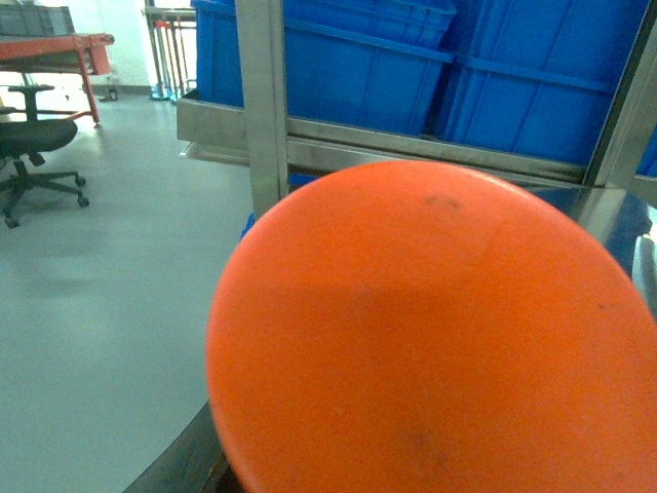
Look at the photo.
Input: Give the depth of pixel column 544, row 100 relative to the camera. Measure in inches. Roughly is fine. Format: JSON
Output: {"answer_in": 30}
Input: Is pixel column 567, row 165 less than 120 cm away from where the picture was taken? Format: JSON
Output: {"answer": true}
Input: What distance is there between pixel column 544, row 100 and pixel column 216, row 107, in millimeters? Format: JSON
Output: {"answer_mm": 591}
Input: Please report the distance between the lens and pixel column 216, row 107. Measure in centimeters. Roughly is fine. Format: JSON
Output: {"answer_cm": 70}
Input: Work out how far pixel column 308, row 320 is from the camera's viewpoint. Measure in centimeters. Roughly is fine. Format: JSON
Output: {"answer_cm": 7}
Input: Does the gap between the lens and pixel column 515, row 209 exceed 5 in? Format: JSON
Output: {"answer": false}
